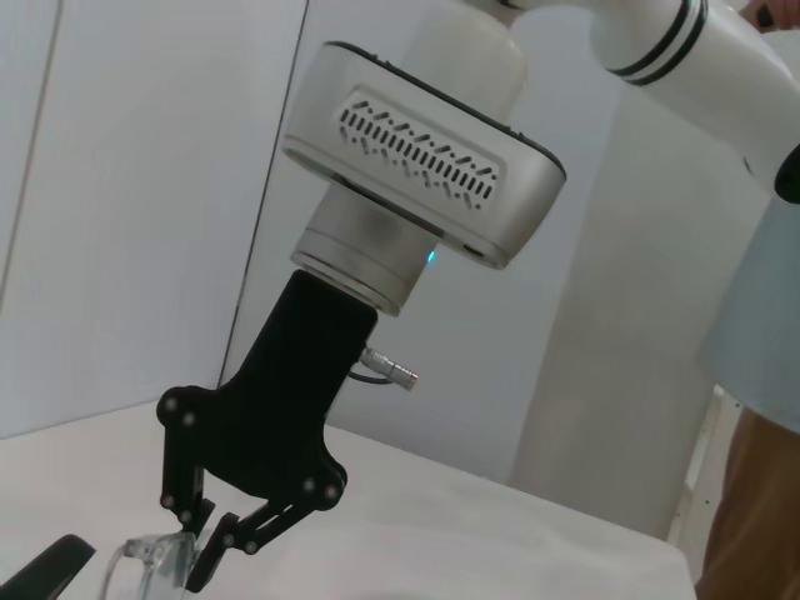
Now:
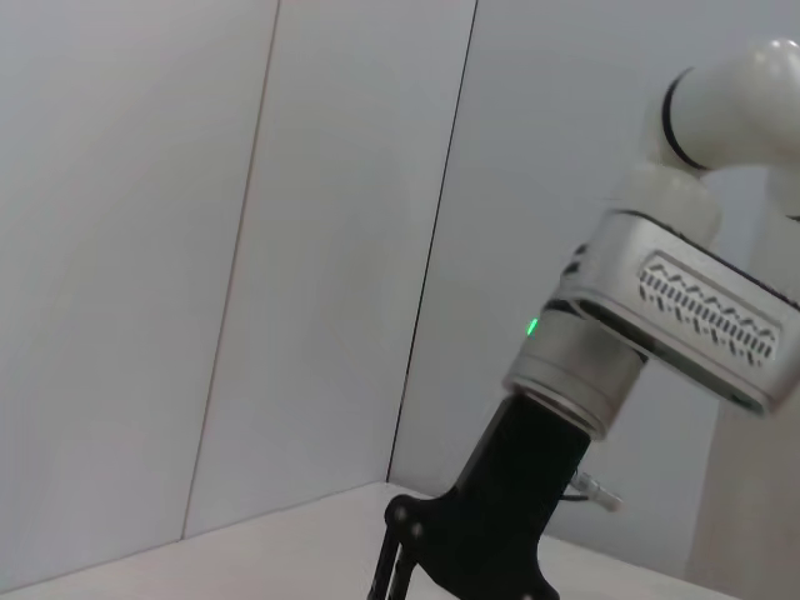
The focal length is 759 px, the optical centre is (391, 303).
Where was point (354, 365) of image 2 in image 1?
[186, 259]
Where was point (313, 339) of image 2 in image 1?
[137, 226]
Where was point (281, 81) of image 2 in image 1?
out of view
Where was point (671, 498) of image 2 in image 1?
[502, 404]
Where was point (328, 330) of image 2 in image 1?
[155, 218]
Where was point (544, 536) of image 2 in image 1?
[378, 440]
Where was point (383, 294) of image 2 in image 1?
[221, 182]
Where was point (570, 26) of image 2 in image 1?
out of view
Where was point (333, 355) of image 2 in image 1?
[161, 246]
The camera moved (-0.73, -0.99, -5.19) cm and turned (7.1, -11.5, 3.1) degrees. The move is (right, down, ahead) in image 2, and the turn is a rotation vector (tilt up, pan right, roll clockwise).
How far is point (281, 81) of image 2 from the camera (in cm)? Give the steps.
Match in image 1: out of view, so can't triangulate
Depth ≈ 68.3 cm
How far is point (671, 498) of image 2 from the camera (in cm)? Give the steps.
Match in image 1: (502, 404)
Lens distortion: small
Without the rotation = (502, 404) rotated by (-7.1, 11.5, -3.1) degrees = (678, 499)
Shift in x = 678 − 671 = 7 px, too small to triangulate
Depth ≈ 90.2 cm
